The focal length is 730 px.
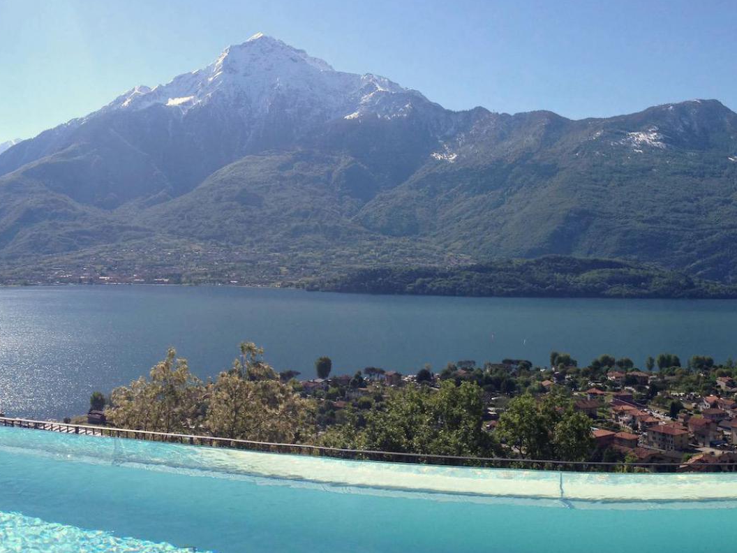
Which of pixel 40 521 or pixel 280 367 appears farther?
pixel 280 367

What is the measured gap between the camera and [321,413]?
33.6m

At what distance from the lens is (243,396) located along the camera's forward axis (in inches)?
600

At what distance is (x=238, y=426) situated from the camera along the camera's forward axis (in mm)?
14751

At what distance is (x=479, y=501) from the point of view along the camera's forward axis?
7788mm

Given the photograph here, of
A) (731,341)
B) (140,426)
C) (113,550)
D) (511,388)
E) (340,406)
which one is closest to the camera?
(113,550)

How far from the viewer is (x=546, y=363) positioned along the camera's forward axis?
198 feet

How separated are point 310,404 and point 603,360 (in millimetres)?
42511

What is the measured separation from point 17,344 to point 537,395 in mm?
43289

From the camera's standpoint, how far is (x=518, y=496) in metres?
7.82

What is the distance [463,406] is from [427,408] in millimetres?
1178

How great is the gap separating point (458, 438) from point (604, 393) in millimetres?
30556

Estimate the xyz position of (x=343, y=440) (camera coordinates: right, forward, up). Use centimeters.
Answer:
(-71, 2027, -458)

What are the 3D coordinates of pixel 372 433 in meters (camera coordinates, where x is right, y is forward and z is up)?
(0.08, 19.60, -4.24)

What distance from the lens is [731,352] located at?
66.4 metres

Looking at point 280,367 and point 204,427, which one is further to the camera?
point 280,367

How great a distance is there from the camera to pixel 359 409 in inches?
1404

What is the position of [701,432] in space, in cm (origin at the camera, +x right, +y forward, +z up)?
(1429, 3213, -677)

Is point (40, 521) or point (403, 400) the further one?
point (403, 400)

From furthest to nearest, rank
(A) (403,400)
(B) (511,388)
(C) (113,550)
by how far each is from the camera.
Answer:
(B) (511,388), (A) (403,400), (C) (113,550)

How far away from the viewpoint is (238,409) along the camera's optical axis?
1501 centimetres

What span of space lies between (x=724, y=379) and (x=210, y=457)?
1923 inches

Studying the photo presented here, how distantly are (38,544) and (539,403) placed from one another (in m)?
14.0
